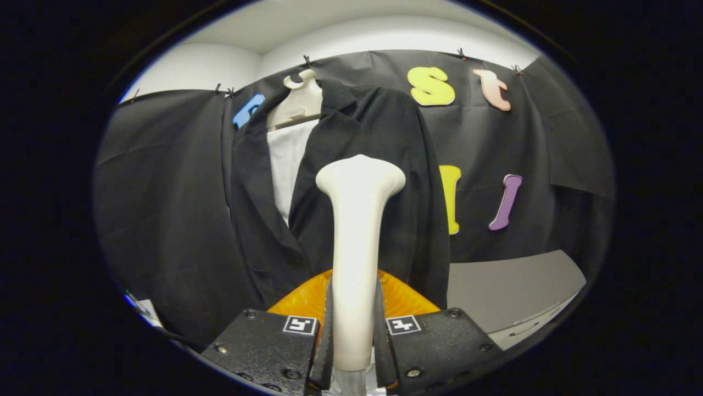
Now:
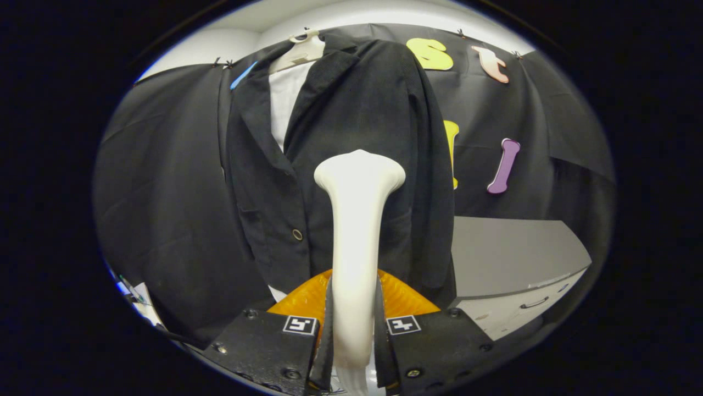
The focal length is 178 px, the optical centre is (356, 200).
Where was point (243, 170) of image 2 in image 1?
[250, 236]
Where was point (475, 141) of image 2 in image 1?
[477, 183]
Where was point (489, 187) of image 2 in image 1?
[490, 225]
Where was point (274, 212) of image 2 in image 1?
[284, 277]
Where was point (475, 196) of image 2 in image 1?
[476, 237]
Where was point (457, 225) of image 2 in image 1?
[453, 271]
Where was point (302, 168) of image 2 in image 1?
[308, 244]
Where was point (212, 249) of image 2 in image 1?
[218, 283]
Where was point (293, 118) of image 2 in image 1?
[296, 196]
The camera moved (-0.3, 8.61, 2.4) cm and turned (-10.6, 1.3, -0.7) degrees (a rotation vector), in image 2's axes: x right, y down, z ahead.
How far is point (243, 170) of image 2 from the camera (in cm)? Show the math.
In image 1: (250, 236)
Lens distortion: too large to triangulate
Depth: about 27.9 cm
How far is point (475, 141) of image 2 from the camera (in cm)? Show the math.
In image 1: (477, 183)
Lens distortion: too large to triangulate
Depth: about 54.1 cm
